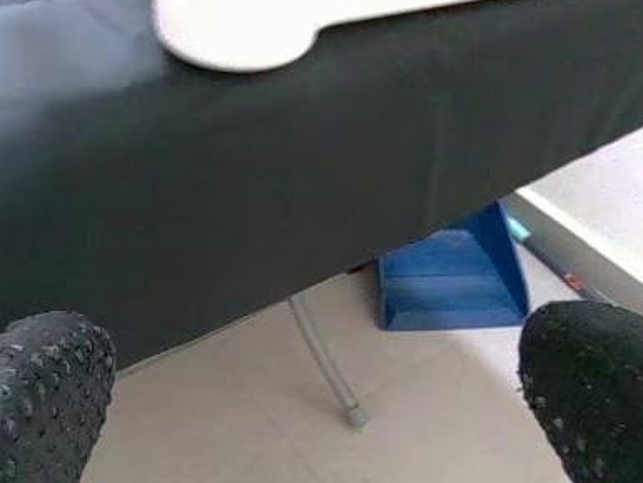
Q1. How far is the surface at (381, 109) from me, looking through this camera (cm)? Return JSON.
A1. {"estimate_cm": 29.7}

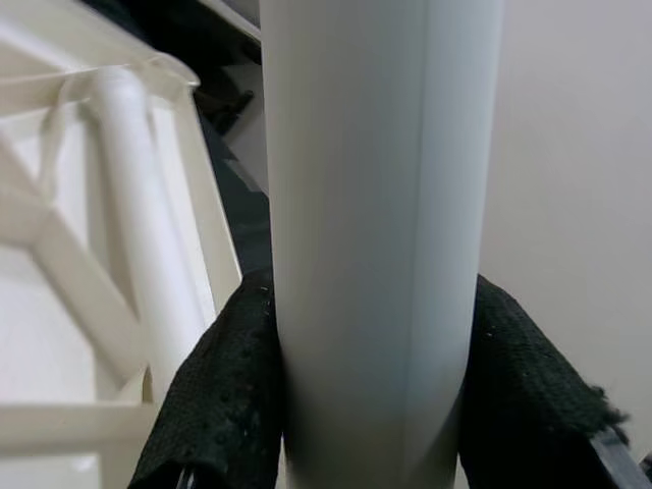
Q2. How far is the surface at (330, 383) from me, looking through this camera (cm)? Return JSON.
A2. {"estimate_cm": 6.4}

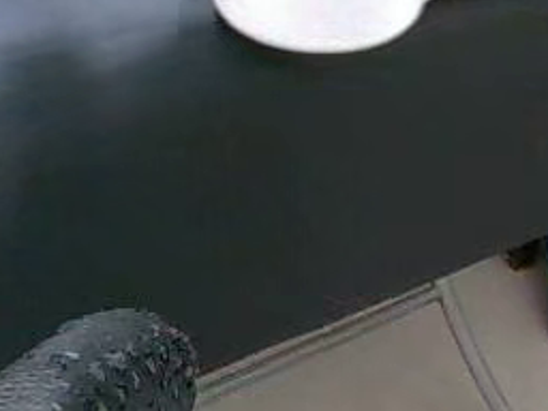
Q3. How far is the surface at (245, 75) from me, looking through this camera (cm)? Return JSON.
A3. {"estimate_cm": 25.5}

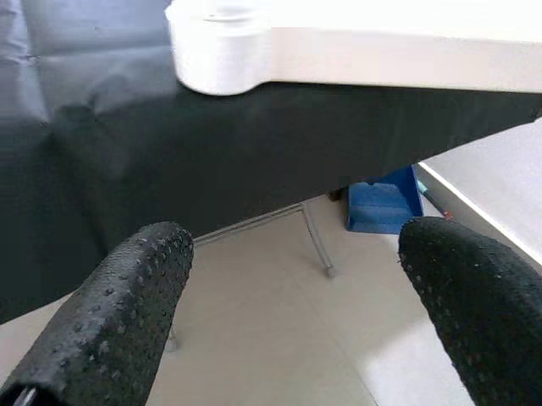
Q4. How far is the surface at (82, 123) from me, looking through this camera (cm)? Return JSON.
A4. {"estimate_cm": 21.0}

